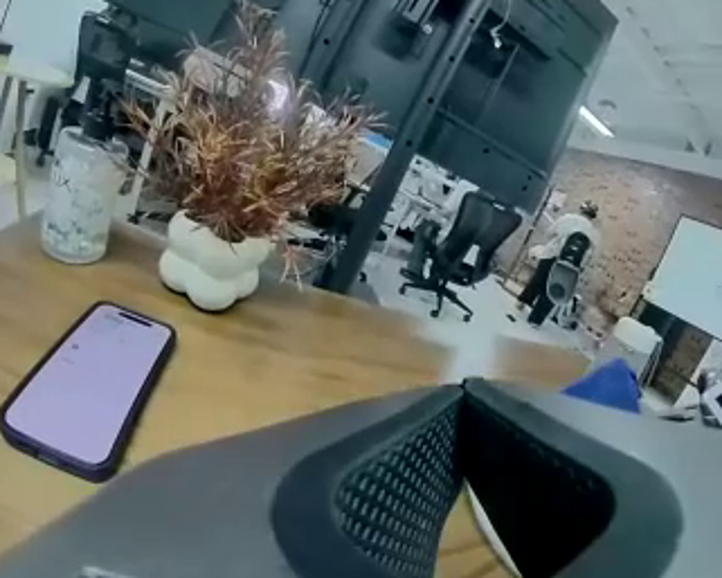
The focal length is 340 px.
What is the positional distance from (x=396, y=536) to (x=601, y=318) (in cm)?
398.0

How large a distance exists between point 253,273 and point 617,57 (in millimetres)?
3408

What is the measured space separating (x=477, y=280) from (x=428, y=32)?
2179mm

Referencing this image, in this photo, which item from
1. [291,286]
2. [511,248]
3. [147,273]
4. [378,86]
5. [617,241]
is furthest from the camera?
[511,248]

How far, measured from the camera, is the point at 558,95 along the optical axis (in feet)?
2.23

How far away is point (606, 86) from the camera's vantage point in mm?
2455

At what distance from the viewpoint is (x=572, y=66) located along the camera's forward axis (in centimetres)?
64.9

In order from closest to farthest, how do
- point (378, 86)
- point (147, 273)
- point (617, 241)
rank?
point (147, 273), point (378, 86), point (617, 241)

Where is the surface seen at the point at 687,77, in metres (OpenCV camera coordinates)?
(2.677, -1.735, 1.623)

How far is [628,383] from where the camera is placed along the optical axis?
0.700 ft

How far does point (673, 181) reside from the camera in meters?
2.51

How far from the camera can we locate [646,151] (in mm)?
2735

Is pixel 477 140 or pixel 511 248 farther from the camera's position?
pixel 511 248

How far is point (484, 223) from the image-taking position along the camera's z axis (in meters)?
2.30

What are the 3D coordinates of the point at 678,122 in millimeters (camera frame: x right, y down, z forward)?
(3168, -1626, 2183)

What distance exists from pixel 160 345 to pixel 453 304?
279.3cm

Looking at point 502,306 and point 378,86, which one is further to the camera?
point 502,306

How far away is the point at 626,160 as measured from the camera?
302.8 cm

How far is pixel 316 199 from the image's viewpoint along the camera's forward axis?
0.37 meters

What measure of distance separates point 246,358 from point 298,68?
46.8 cm

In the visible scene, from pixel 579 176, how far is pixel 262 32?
4.61 m

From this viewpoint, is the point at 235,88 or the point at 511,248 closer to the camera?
the point at 235,88

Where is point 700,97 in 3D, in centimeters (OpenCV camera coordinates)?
(294.6, -163.1, 170.4)
